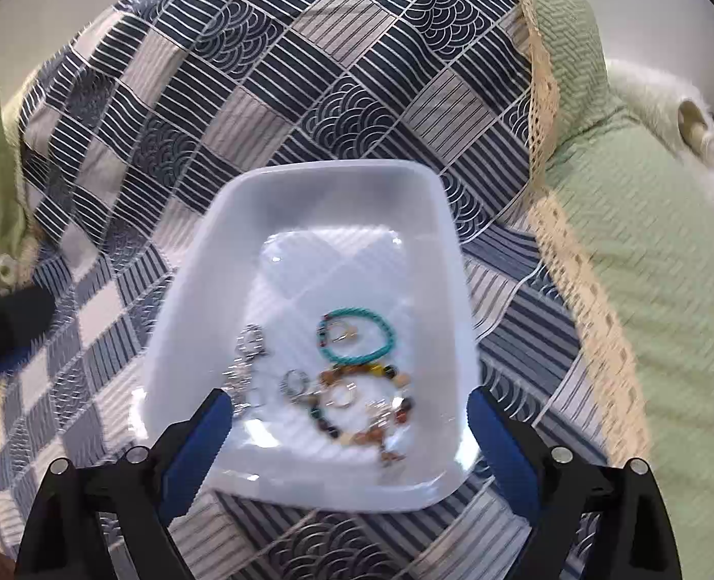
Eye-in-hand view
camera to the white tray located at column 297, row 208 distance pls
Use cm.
32.0cm
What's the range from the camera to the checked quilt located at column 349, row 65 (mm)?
242mm
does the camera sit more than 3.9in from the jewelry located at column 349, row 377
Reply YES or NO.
YES
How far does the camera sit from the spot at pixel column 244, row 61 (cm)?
23.3cm
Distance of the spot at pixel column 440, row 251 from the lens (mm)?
217mm
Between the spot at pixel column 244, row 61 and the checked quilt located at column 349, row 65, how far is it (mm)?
102mm
